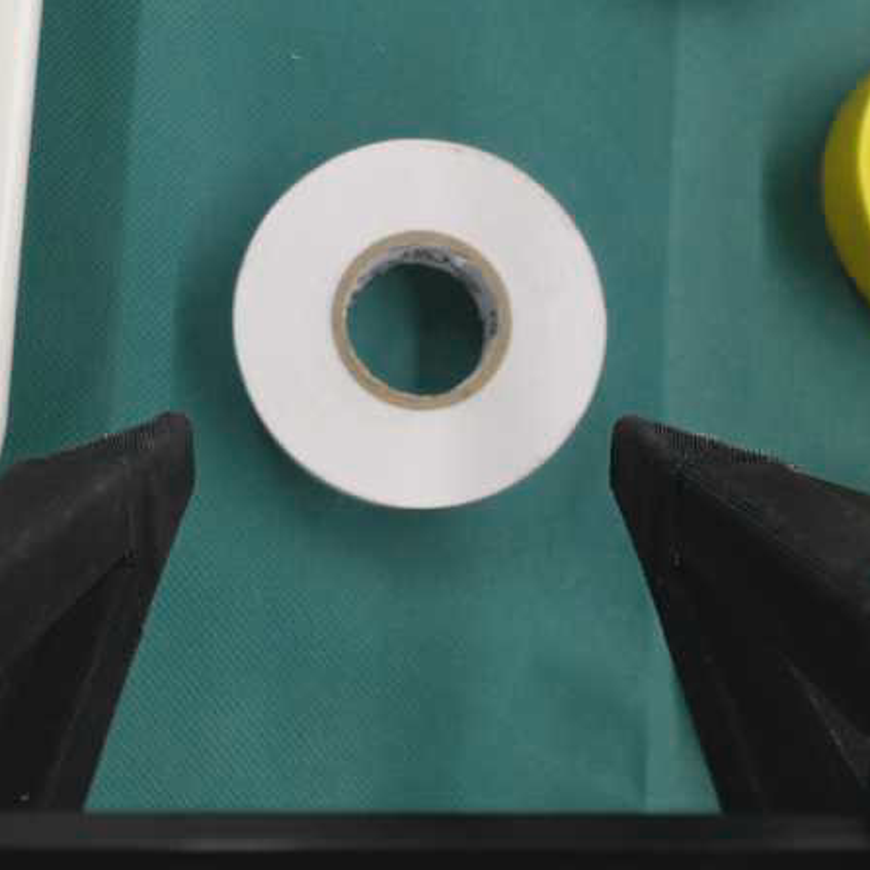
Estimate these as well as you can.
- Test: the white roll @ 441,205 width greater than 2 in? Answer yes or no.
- yes
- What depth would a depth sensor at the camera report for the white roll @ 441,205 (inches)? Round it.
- 10 in or so.
